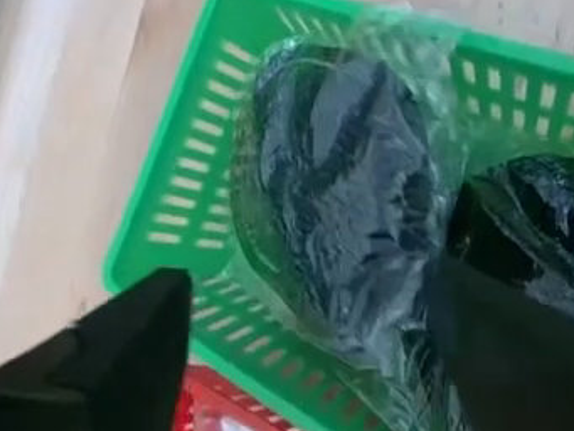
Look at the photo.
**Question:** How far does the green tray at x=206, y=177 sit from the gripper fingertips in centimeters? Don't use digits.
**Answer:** ten centimetres

